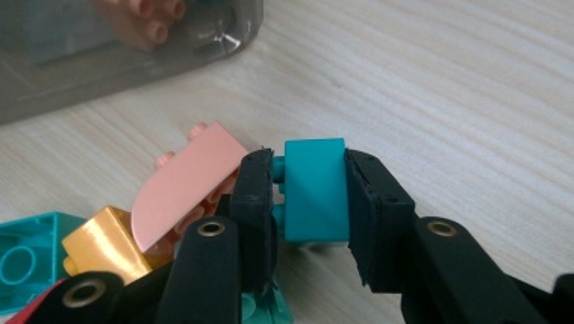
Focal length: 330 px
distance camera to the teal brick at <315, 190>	0.094 m
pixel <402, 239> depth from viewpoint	0.074 m
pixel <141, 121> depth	0.154 m
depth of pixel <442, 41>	0.162 m
